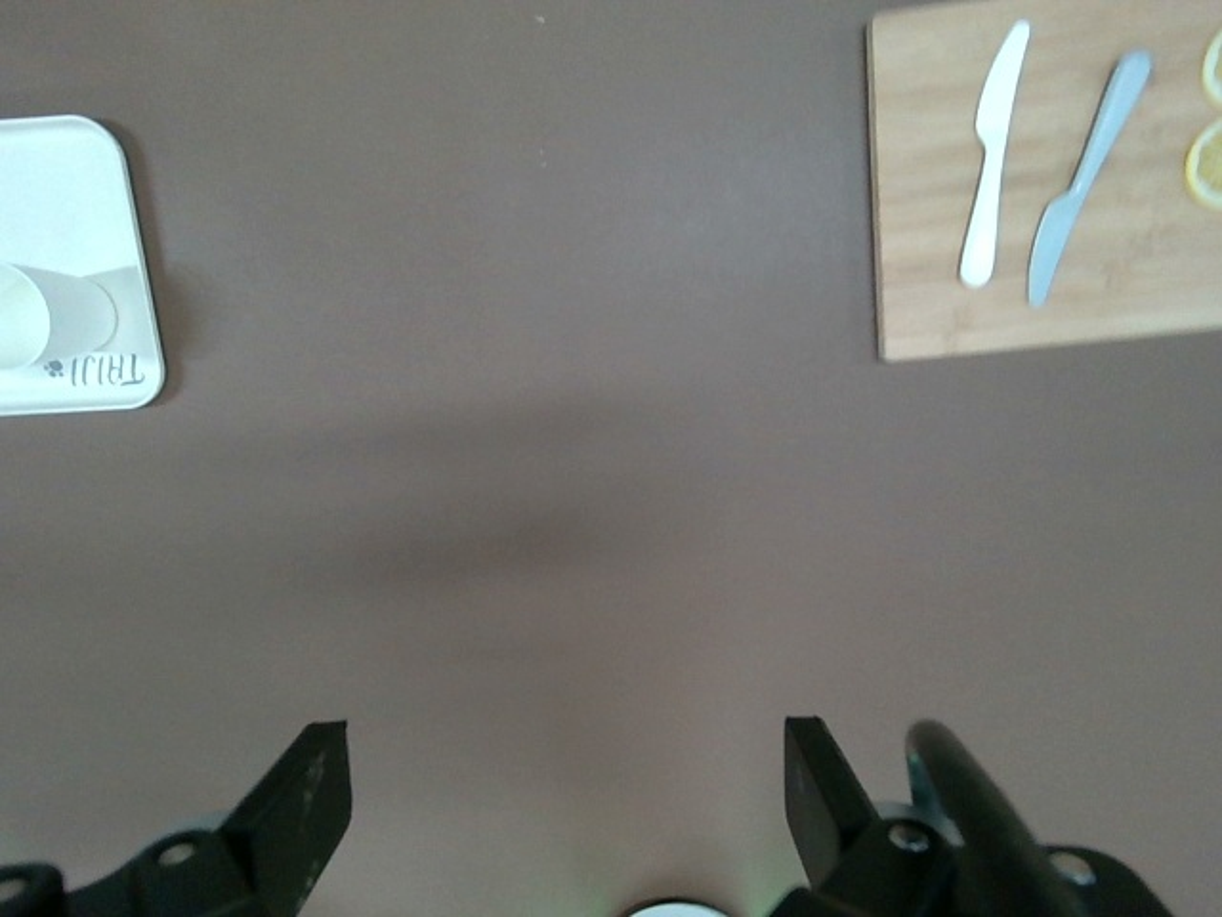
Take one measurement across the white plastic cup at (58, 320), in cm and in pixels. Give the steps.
Actual size ≈ 6.0 cm
Edge pixels: (58, 274), (58, 358)
Size in the image = 358 − 274 = 84 px
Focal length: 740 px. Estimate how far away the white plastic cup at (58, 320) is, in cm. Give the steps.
Distance = focal length × actual size ÷ size in the image = 740 × 6.0 ÷ 84 = 52.9 cm
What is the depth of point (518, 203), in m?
0.555
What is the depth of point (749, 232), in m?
0.552
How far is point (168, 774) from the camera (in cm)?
67.2
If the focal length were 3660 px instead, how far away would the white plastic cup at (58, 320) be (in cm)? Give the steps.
Distance = focal length × actual size ÷ size in the image = 3660 × 6.0 ÷ 84 = 261.4 cm
